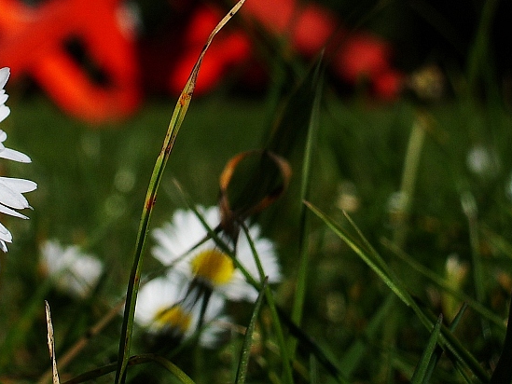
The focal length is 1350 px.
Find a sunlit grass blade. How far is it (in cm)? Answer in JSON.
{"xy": [304, 198], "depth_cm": 12.9}
